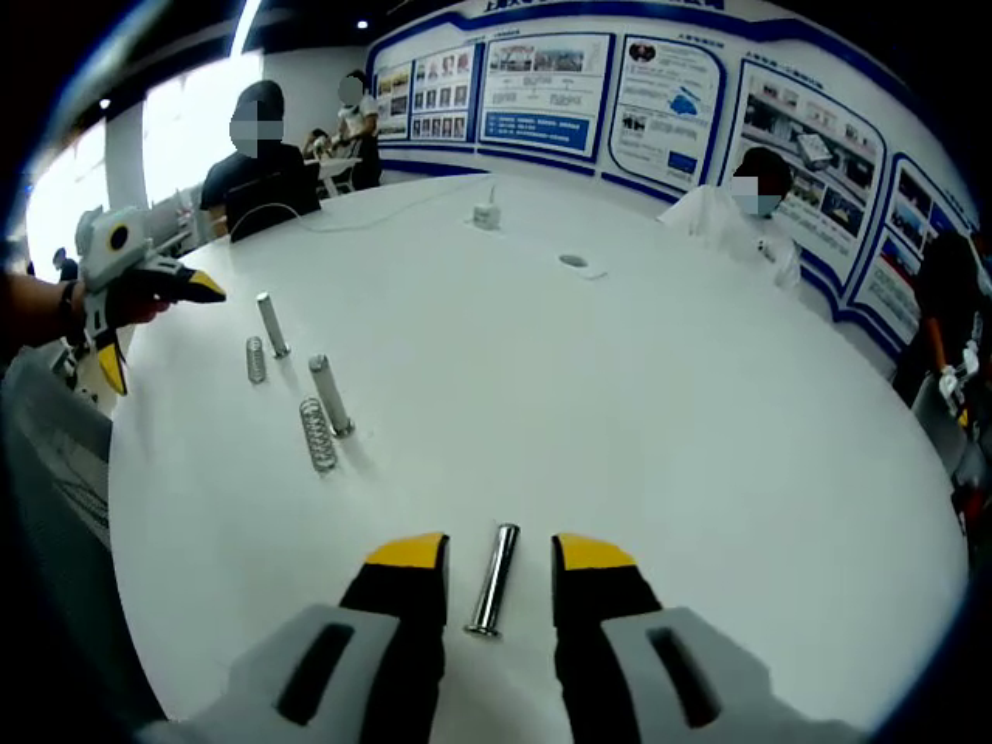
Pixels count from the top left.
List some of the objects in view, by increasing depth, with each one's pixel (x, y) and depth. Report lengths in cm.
1. metal pin: [484, 622], 11.5 cm
2. small white cylindrical object: [343, 427], 18.5 cm
3. metal spring: [313, 419], 19.0 cm
4. metal spring: [256, 371], 21.3 cm
5. small white cylindrical object: [281, 349], 23.1 cm

